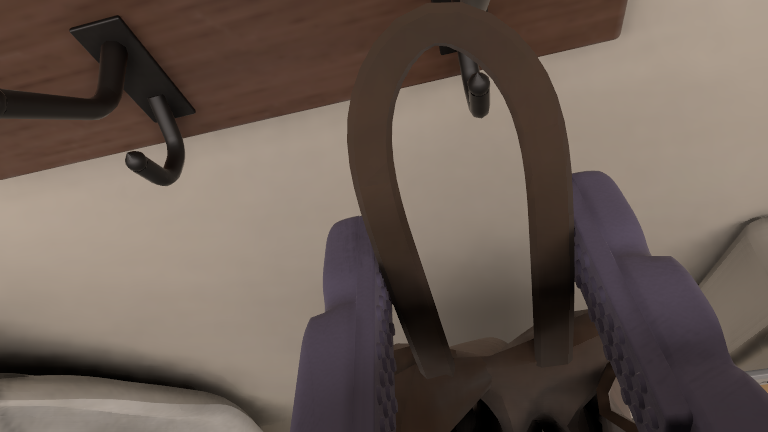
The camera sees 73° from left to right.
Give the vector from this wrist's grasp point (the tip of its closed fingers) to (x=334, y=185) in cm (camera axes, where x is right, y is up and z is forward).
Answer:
(-3.4, 2.5, 22.6)

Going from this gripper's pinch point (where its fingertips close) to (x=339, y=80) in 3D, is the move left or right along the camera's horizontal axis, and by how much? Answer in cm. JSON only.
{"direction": "left", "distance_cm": 2.1}

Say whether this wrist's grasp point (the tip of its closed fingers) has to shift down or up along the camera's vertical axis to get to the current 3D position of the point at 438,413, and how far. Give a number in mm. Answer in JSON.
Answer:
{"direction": "down", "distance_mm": 43}

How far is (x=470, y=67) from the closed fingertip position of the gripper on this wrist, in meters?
0.125

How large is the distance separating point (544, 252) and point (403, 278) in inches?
1.08

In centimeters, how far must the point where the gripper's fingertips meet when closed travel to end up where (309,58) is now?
13.5

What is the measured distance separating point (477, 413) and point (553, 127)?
63.6 cm

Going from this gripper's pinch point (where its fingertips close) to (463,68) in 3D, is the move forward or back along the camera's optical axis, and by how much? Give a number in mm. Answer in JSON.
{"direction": "forward", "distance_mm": 101}

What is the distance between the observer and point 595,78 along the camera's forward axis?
0.280m

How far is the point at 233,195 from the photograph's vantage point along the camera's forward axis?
0.344m

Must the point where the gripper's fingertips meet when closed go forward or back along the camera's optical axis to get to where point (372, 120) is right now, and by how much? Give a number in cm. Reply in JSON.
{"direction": "back", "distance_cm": 2.5}

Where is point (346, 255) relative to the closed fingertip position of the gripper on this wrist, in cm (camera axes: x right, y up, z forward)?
(-0.8, -0.3, -1.4)

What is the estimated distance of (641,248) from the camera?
0.296 ft

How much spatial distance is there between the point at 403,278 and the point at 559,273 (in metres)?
0.030

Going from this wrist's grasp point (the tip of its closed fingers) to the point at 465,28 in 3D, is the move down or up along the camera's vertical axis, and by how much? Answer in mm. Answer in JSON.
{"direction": "up", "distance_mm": 36}

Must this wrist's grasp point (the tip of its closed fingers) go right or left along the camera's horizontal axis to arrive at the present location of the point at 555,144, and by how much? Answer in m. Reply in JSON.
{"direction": "right", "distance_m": 0.030}

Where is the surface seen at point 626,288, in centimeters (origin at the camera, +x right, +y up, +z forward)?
(3.9, -1.2, 8.3)

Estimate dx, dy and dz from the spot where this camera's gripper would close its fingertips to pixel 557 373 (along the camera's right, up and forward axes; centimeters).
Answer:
(4.2, -3.3, 0.6)

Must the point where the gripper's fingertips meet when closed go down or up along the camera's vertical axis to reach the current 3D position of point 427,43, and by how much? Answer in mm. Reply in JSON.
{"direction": "up", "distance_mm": 34}

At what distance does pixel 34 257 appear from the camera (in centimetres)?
39.2
